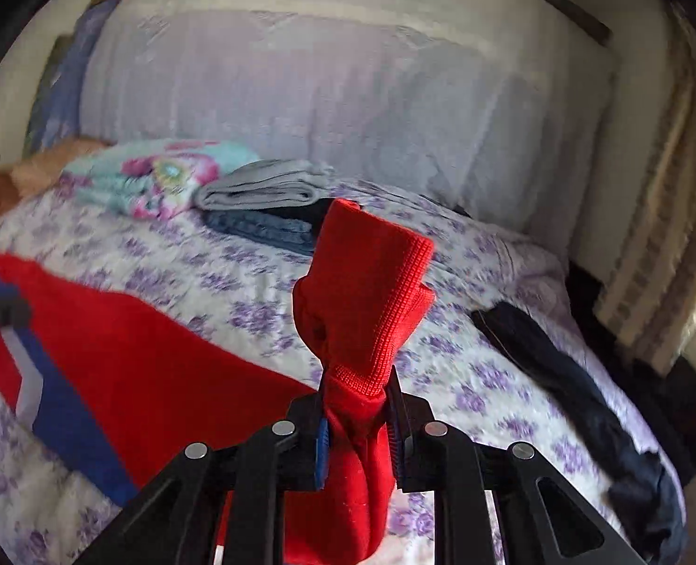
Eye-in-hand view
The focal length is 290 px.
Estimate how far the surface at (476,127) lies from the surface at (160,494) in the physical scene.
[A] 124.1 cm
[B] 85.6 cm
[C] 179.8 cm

[B]

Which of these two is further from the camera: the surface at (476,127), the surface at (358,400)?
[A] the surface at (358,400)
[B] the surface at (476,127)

[B]

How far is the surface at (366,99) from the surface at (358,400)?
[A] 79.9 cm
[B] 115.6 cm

[A]

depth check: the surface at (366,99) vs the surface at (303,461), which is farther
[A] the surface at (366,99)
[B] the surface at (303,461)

[A]

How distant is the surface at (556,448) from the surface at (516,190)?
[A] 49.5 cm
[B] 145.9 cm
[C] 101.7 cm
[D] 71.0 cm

[D]

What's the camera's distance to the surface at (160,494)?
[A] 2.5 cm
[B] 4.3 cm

[B]

